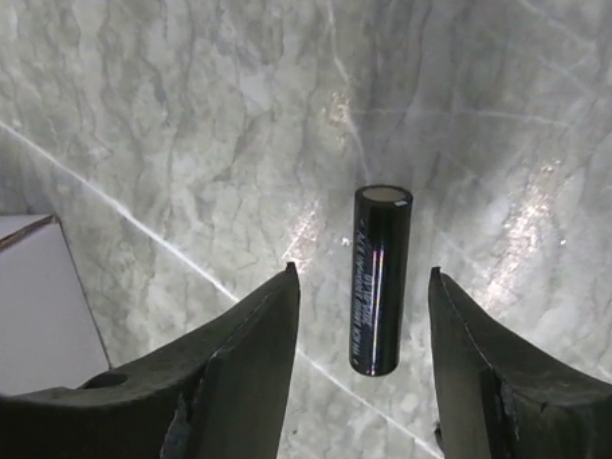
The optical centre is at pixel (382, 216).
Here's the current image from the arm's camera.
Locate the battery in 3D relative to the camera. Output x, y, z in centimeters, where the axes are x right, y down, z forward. (0.0, -0.3, 15.7)
